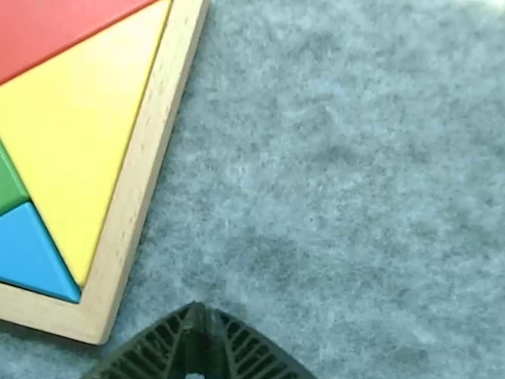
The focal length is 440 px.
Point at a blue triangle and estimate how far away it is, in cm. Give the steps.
Position in the image: (11, 250)
Edges: (3, 282), (26, 202)
Span in the image = √((26 - 3)² + (282 - 202)²) = 83 px
Physical span ≈ 2.4 cm
Depth = focal length · physical span / span in the image = 440 · 2.4 / 83 = 12.7 cm
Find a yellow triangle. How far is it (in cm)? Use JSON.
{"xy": [63, 118], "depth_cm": 13.2}
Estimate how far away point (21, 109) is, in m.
0.132
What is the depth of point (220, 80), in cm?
14.2
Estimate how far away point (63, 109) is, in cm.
13.2
